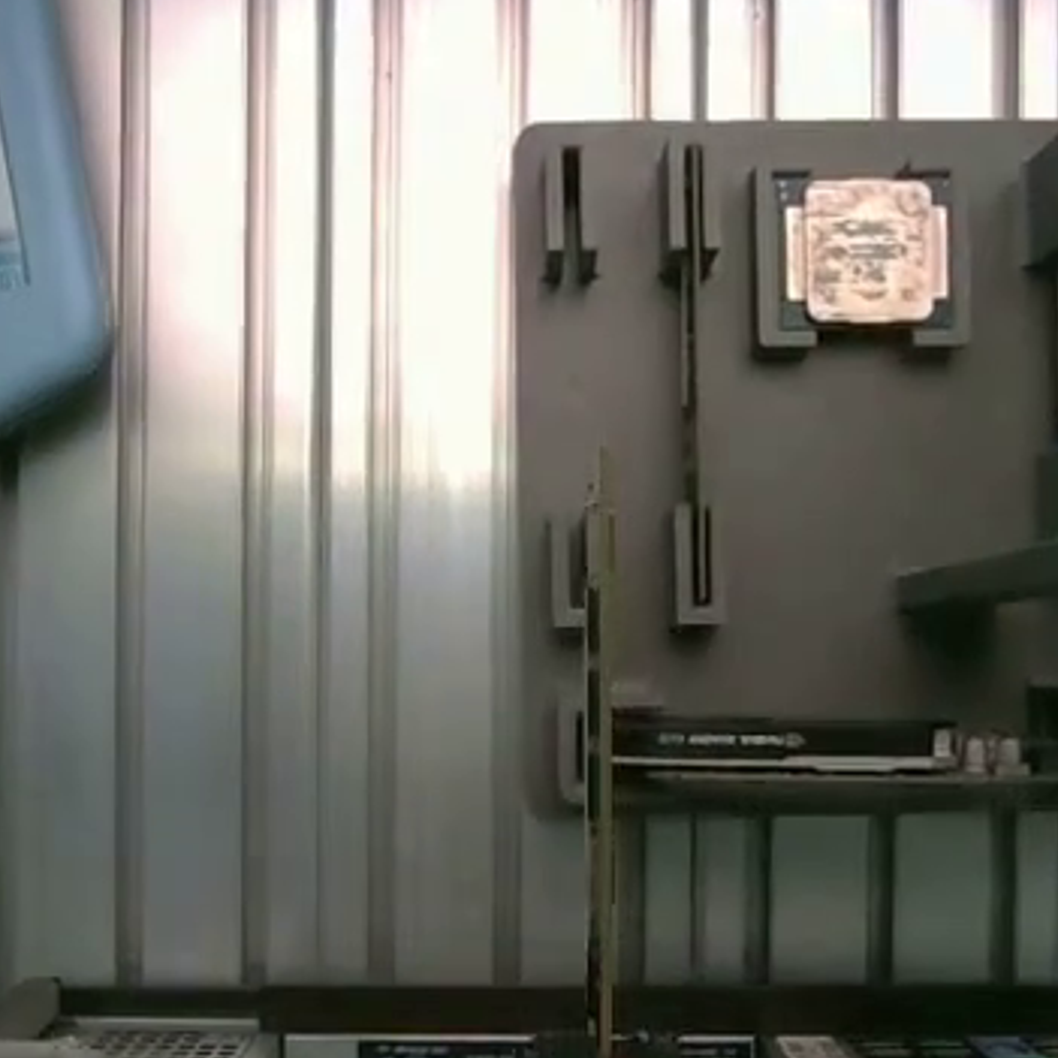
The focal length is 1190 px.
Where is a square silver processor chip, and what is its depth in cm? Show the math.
Position in the image: (875, 233)
Edge pixels: (874, 179), (874, 324)
Size in the image = 324 - 179 = 145 px
Real size ≈ 4.4 cm
Distance from the camera = focal length × real size / size in the image = 1190 × 4.4 / 145 = 36.1 cm
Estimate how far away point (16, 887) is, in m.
0.370
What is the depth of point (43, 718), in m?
0.370
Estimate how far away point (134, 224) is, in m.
0.372
